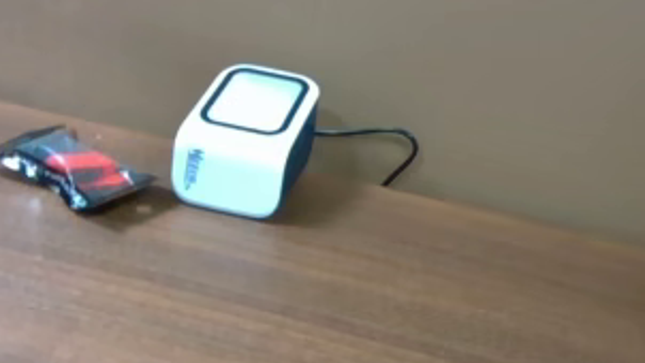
**Question:** Using depth, how far is pixel 473,357 from pixel 240,150, in inches? Leave out the unit.
**Answer:** 9.4

**Question:** dist pixel 543,48 to pixel 458,206, in inches? Leave out the unit.
**Answer:** 6.3

**Question:** Given pixel 458,206 and pixel 473,357, return the one farther from the camera.
**Answer:** pixel 458,206

